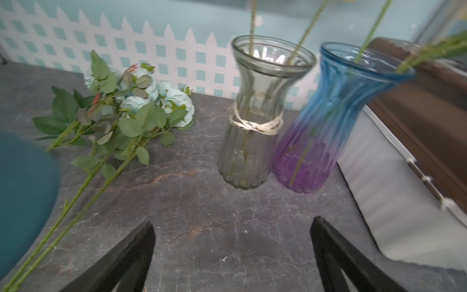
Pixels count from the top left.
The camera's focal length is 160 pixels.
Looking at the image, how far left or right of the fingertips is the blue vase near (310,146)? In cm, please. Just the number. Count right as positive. 12.8
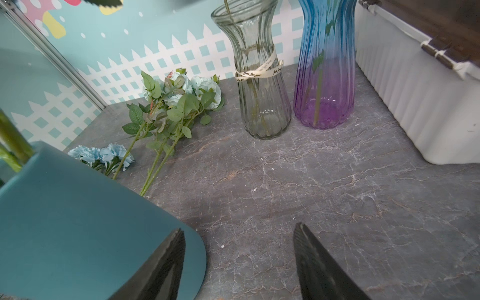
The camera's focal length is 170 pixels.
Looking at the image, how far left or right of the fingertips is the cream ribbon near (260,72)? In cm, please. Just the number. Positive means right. 3.6
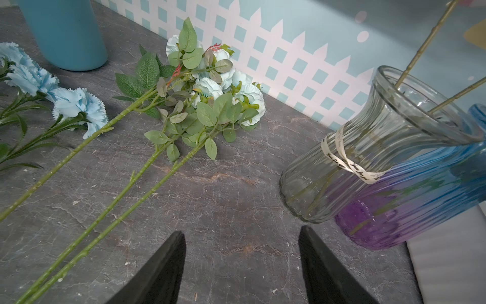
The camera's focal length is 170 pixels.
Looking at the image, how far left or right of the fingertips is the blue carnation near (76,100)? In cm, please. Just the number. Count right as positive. -23.0
